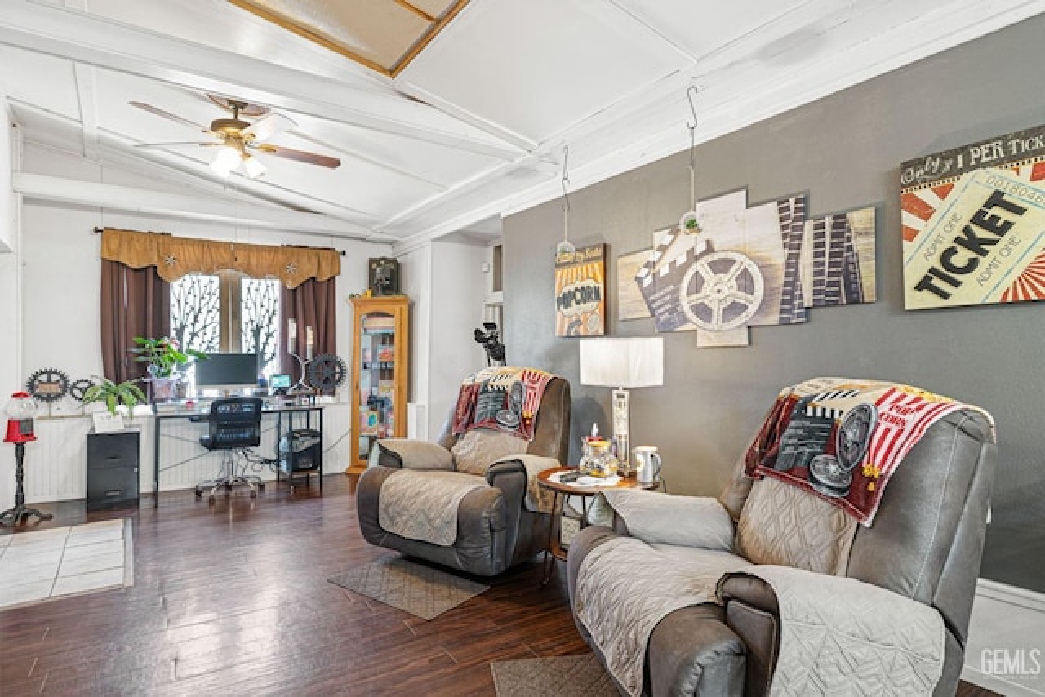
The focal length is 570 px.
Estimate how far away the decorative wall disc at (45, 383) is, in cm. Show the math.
Opposite edges: (26, 385), (69, 385)
Real size ≈ 36.7 cm
Size in the image = 69 - 26 = 43 px
Depth = focal length · real size / size in the image = 570 · 36.7 / 43 = 486.5 cm
